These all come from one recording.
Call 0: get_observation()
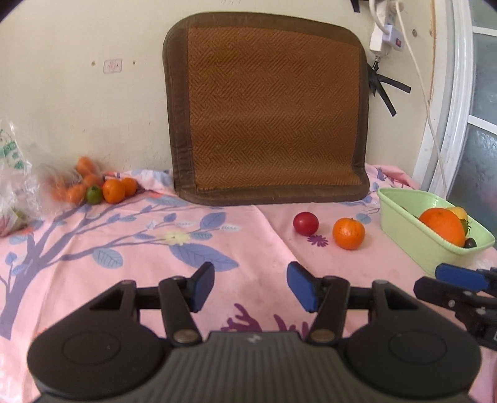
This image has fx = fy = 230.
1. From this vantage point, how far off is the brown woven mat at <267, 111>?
Roughly 36.0 centimetres
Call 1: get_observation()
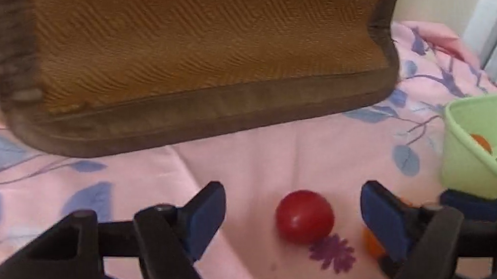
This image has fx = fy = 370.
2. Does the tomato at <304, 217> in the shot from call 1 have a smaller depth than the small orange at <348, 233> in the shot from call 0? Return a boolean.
True
